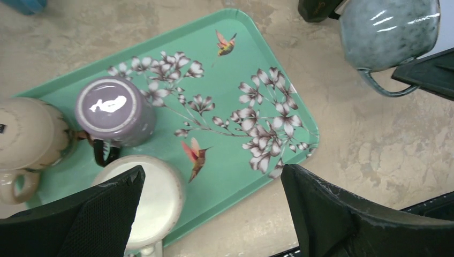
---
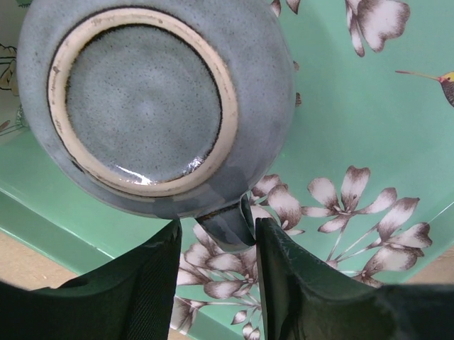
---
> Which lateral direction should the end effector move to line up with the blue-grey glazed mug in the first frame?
right
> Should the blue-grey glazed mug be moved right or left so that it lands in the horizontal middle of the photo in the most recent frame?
right
